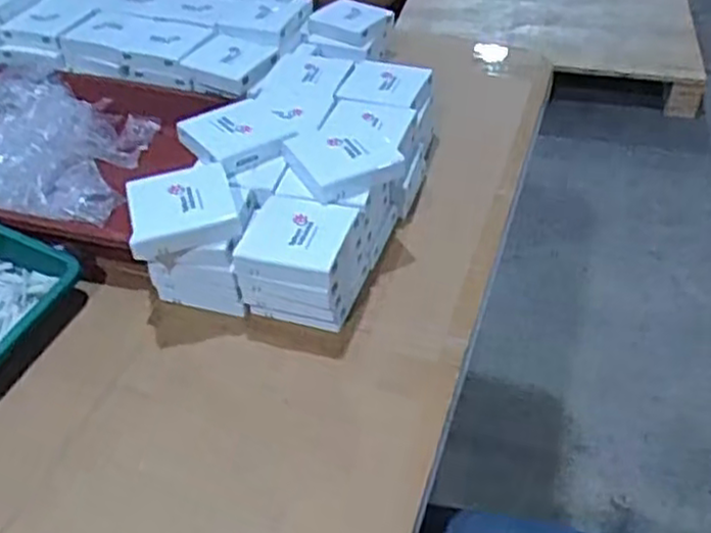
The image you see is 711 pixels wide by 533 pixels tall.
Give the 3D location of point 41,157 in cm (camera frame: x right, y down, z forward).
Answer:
(-33.3, -11.5, 79.5)

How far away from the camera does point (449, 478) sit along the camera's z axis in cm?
137.1

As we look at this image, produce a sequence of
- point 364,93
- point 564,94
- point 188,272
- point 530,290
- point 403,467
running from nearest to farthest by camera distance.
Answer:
1. point 403,467
2. point 188,272
3. point 364,93
4. point 530,290
5. point 564,94

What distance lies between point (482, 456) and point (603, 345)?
1.356 ft

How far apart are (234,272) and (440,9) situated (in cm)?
212.8

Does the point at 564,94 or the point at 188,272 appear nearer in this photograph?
the point at 188,272

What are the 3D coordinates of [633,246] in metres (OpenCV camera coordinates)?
(0.697, -0.050, 1.869)

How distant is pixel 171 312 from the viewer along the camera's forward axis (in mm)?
683

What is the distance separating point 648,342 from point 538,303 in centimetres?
24.9

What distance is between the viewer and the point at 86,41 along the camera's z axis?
0.916 metres

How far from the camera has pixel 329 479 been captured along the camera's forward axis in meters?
0.551

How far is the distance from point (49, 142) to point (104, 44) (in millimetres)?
167

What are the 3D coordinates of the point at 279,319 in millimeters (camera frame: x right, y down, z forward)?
(-68, 47, 670)

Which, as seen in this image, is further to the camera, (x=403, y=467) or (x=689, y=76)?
(x=689, y=76)

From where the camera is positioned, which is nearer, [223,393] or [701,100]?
[223,393]

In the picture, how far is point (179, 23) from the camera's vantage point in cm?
94.6

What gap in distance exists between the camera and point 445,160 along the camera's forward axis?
1.140 metres

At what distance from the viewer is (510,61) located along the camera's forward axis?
1.017 metres

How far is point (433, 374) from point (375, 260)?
0.137 meters

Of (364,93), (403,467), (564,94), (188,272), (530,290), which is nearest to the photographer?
(403,467)

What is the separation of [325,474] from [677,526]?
1022mm

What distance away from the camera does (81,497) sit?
1.800ft

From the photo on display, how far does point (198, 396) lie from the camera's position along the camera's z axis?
604 mm
